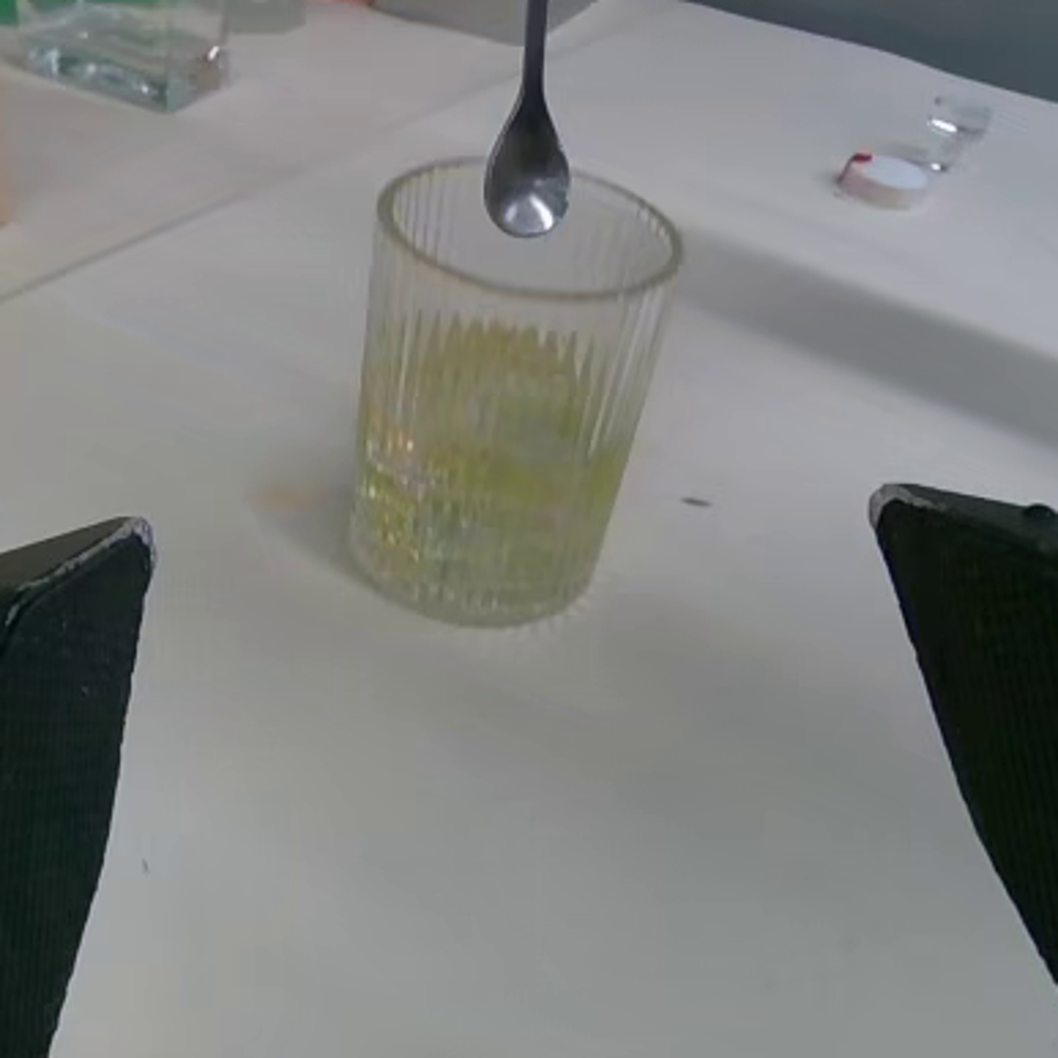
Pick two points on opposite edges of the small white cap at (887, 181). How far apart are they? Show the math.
Physical size ≈ 3.8 cm
Edge pixels: (845, 167), (925, 194)
Size in pixels = √((925 − 845)² + (194 − 167)²) = 84 px
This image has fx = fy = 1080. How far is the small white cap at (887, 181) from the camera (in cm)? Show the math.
Distance from the camera = focal length × physical size ÷ size in pixels = 1080 × 3.8 ÷ 84 = 48.9 cm
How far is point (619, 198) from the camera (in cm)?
25.3
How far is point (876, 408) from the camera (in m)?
0.363
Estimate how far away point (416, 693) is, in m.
0.252
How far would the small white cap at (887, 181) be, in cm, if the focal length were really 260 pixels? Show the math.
Distance from the camera = focal length × physical size ÷ size in pixels = 260 × 3.8 ÷ 84 = 11.8 cm
